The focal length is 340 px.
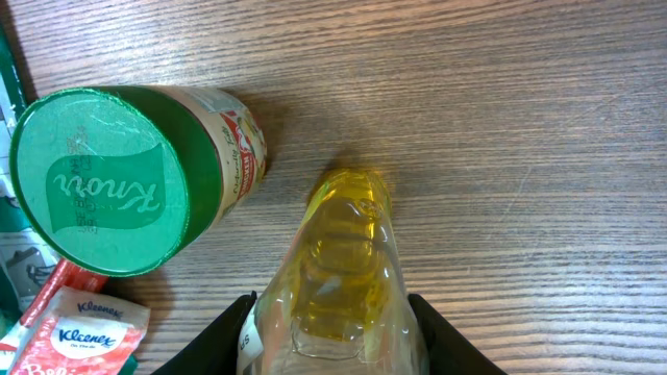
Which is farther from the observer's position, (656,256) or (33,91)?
(33,91)

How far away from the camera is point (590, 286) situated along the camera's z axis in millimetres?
184

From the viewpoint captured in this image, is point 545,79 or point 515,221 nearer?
point 545,79

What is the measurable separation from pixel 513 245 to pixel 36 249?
0.951 ft

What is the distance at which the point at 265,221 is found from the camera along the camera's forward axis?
200 mm

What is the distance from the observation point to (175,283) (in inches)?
8.74

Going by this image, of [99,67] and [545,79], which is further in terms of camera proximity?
[99,67]

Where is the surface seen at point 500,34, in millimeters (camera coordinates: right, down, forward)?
(80, -71, 157)

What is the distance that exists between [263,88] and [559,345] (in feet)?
0.74

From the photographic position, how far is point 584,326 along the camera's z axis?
191 mm

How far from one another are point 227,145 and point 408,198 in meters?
0.10

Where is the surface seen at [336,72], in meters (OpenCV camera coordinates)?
(0.003, -0.058, 0.172)

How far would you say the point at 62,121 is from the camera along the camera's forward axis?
10.8 centimetres

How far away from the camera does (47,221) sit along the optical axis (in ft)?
0.39

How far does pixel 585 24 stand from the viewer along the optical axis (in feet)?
0.50

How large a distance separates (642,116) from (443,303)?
0.14 metres

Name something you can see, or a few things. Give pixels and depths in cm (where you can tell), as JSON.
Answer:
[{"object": "green-lidded jar", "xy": [104, 178], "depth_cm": 11.1}, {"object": "yellow clear plastic bottle", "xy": [344, 250]}]

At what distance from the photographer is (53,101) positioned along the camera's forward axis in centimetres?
10.6
